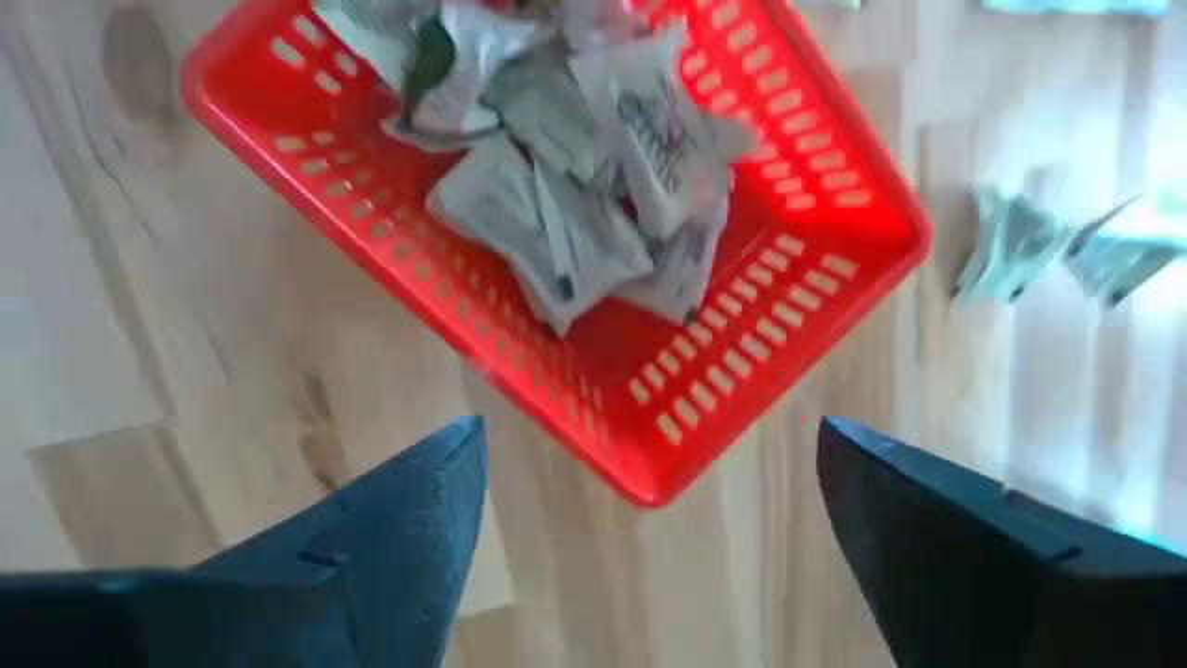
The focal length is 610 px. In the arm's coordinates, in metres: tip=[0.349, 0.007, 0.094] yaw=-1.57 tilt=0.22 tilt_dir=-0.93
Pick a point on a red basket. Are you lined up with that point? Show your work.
Red basket: at (644, 390)
Spot straight below the gripper: (582, 322)
Error right in the picture ≈ 0.019 m
Error up in the picture ≈ -0.022 m
Picture right, in the arm's axes = (cos(yaw), sin(yaw)) = (cos(-1.57), sin(-1.57)) = (0.001, -1.000)
Picture up, in the arm's axes = (-sin(yaw), cos(yaw)) = (1.000, 0.001)
Move = error right * picture right + error up * picture up = 0.019 * (0.001, -1.000) + (-0.022) * (1.000, 0.001) = (-0.022, -0.019) m
New position = tip + move = (0.349, 0.007) + (-0.022, -0.019) = (0.327, -0.012) m
Length of the move = sqrt((-0.022)^2 + (-0.019)^2) = 0.029 m
Lined up (within 0.02 m)? 0.029 >= 0.02, so no
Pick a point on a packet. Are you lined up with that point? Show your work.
Packet: at (650, 117)
Spot straight below the gripper: (582, 322)
Error right in the picture ≈ 0.014 m
Error up in the picture ≈ 0.064 m
Picture right, in the arm's axes = (cos(yaw), sin(yaw)) = (cos(-1.57), sin(-1.57)) = (0.001, -1.000)
Picture up, in the arm's axes = (-sin(yaw), cos(yaw)) = (1.000, 0.001)
Move = error right * picture right + error up * picture up = 0.014 * (0.001, -1.000) + 0.064 * (1.000, 0.001) = (0.064, -0.014) m
New position = tip + move = (0.349, 0.007) + (0.064, -0.014) = (0.413, -0.007) m
Length of the move = sqrt(0.064^2 + (-0.014)^2) = 0.066 m
Lined up (within 0.02 m)? 0.066 >= 0.02, so no
